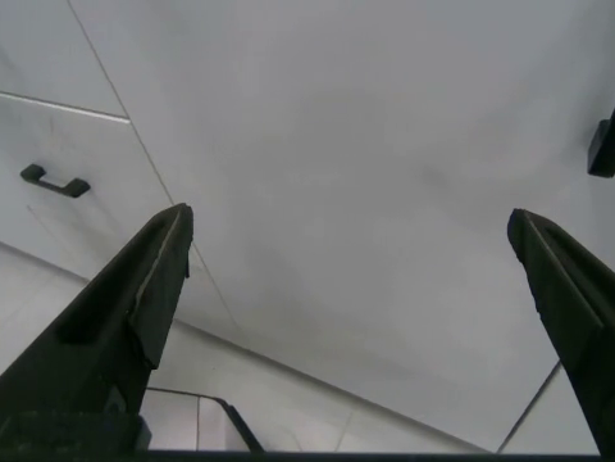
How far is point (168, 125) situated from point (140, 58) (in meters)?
0.06

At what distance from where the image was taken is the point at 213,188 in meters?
0.40

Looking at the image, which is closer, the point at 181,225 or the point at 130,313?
the point at 130,313

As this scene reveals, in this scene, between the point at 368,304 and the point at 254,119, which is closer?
the point at 254,119

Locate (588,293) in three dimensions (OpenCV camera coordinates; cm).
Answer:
(6.1, 1.4, 8.8)

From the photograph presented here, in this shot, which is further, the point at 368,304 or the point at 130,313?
the point at 368,304

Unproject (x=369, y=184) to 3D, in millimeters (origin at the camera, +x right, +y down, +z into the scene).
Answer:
(45, -33, 299)

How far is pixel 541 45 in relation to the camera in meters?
0.19

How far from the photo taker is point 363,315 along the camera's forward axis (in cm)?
42.7

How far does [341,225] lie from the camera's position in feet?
1.13

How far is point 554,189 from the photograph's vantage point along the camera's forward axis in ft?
0.77

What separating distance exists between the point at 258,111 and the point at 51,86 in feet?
0.79

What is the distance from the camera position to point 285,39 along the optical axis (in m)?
0.25

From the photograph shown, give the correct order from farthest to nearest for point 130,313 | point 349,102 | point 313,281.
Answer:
1. point 313,281
2. point 349,102
3. point 130,313

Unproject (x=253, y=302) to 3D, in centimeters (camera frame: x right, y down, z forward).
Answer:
(-6.8, 9.1, 53.3)

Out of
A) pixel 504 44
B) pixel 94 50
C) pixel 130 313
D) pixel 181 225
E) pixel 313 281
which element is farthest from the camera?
pixel 313 281

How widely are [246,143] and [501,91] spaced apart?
0.620 feet

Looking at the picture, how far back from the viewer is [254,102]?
296 mm

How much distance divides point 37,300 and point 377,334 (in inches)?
33.47

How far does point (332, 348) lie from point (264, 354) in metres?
0.18

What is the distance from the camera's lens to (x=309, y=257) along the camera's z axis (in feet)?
1.31

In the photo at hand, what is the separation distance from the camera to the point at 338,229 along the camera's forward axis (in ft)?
1.15

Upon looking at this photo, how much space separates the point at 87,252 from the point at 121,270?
0.71 meters
